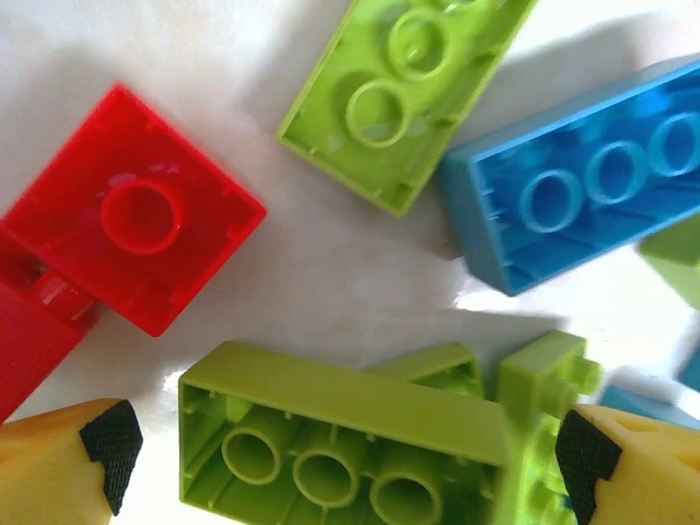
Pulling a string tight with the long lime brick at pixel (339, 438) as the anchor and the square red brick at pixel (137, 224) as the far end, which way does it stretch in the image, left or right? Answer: Left.
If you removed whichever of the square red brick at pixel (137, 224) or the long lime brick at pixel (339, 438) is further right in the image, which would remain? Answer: The square red brick.
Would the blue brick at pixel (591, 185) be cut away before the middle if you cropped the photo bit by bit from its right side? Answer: Yes.
